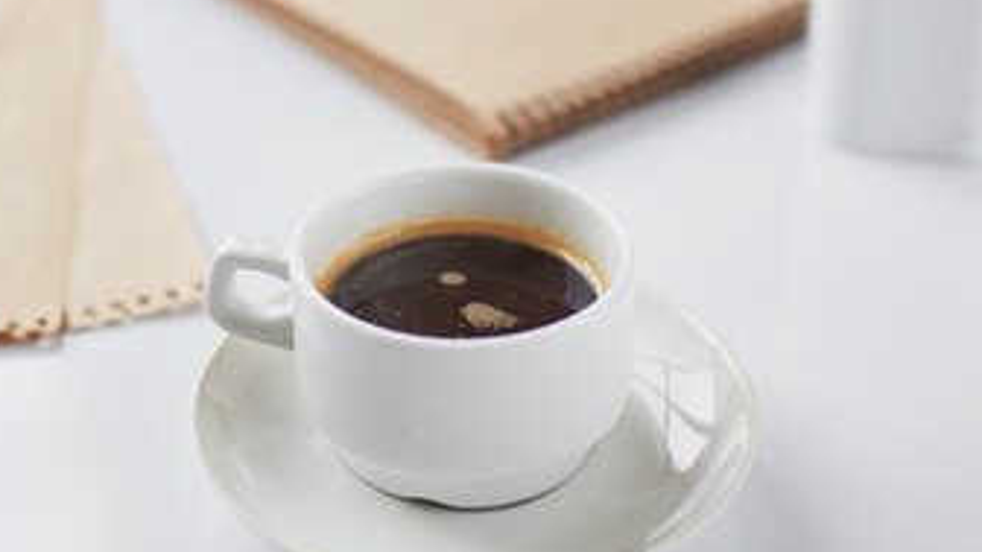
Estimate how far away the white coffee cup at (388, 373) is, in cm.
46.4
